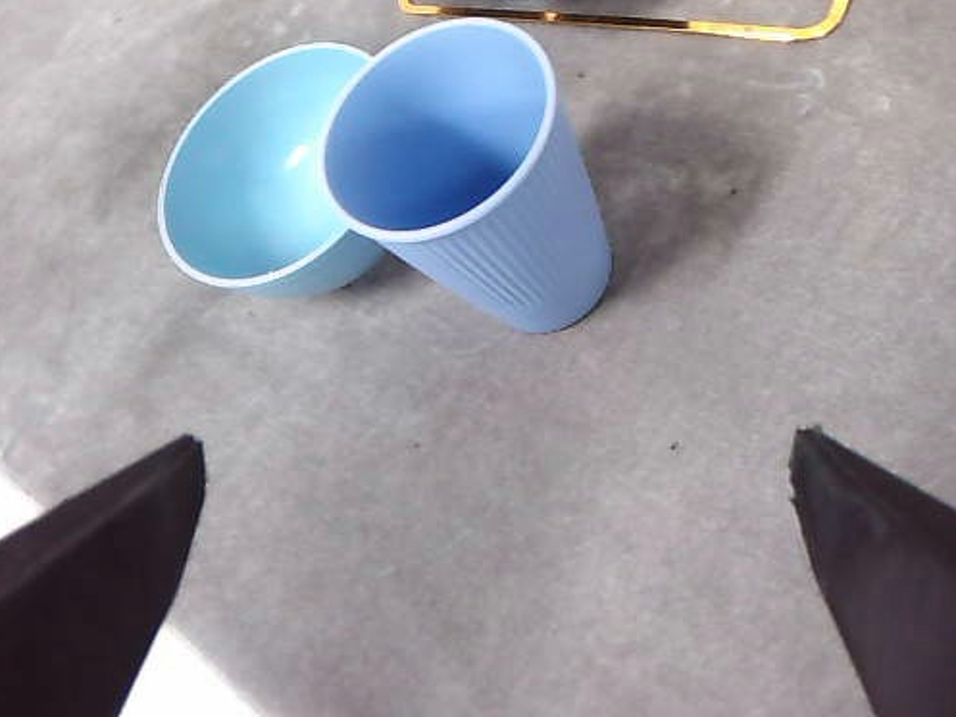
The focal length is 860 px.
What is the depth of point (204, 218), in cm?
39.2
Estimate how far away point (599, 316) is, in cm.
33.7
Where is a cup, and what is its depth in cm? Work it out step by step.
Location: (451, 164)
Endpoints: (408, 35), (503, 320)
Span in the image = √((503 - 408)² + (320 - 35)²) = 300 px
Actual span ≈ 10.4 cm
Distance = focal length · actual span / span in the image = 860 · 10.4 / 300 = 29.8 cm
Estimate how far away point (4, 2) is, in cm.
64.8
